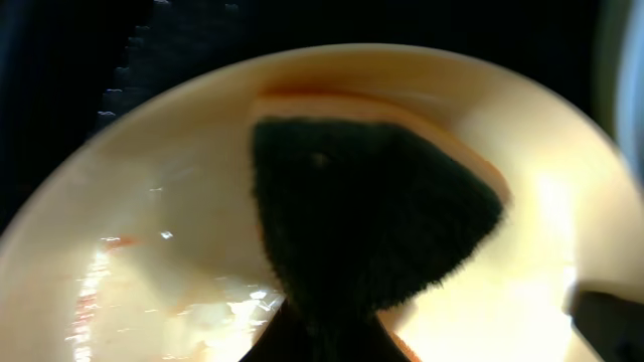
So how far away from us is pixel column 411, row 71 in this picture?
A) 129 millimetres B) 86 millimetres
B
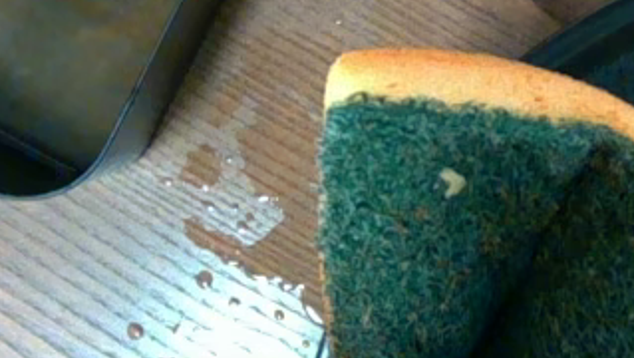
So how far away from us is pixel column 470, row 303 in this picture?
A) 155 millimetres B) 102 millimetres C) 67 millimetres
C
